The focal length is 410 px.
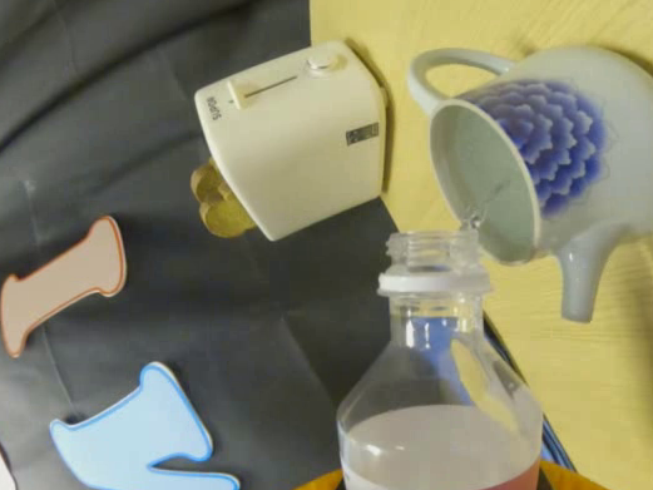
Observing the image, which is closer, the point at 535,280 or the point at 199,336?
the point at 535,280

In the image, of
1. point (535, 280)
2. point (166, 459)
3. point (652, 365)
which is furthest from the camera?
point (166, 459)

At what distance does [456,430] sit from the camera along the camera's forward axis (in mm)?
88

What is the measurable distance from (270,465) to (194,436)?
4.43 inches

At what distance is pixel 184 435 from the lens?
0.470m

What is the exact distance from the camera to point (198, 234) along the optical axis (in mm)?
559

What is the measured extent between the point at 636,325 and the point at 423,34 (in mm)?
251

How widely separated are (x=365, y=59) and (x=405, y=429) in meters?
0.359

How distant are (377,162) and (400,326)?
335 millimetres

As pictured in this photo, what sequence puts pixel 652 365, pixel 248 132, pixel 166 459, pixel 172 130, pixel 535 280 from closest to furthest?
pixel 652 365
pixel 535 280
pixel 248 132
pixel 166 459
pixel 172 130

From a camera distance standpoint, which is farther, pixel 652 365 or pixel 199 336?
pixel 199 336

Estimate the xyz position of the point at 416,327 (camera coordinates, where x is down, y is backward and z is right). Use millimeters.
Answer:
(26, -105, 24)

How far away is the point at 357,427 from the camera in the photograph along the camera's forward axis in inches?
3.97

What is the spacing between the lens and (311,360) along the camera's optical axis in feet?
1.608

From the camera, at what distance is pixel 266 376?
488 mm

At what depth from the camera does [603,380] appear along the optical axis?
0.682ft

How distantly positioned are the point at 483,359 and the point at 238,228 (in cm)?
40.6

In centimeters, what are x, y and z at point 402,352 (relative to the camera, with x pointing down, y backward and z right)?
(3.4, -10.6, 2.1)

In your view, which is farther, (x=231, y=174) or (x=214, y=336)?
(x=214, y=336)

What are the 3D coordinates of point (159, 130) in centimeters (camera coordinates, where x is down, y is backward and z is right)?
(-22.7, -63.1, -29.8)

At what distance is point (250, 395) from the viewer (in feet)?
1.581

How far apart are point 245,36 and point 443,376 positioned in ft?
2.433

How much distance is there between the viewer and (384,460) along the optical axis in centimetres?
9.2
